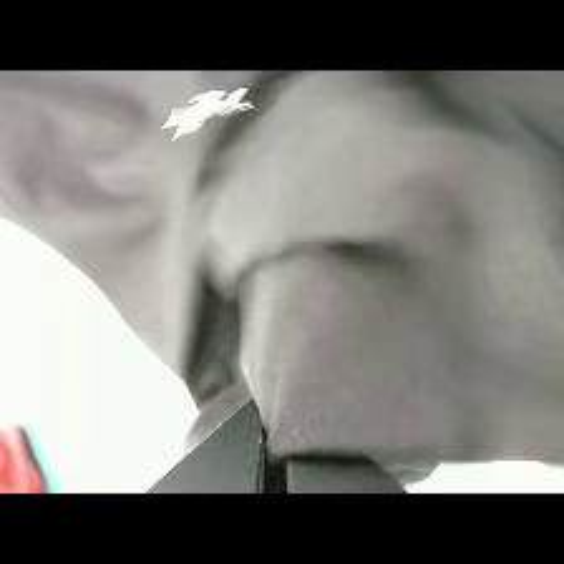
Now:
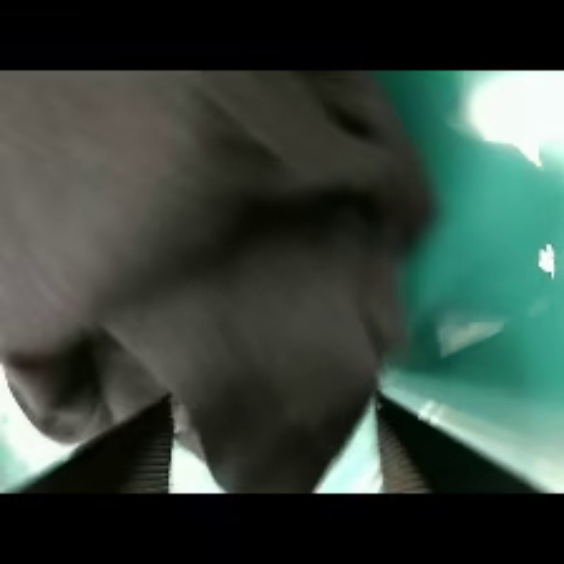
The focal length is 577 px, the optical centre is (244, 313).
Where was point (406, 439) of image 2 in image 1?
on the gripper
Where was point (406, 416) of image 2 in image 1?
on the gripper
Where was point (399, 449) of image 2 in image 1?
on the gripper
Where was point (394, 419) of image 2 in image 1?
on the gripper
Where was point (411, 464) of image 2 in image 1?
on the gripper
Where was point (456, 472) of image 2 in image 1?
on the gripper
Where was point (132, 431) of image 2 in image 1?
on the gripper
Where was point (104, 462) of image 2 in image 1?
on the gripper
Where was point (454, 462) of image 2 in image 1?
on the gripper
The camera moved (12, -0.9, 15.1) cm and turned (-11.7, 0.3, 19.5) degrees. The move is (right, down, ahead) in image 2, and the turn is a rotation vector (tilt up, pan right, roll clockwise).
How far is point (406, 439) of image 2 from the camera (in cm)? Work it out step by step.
Match in image 1: it moves with the camera, so can't triangulate
Estimated depth ≈ 12.8 cm
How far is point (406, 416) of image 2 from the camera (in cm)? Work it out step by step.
Match in image 1: it moves with the camera, so can't triangulate
Estimated depth ≈ 14.0 cm
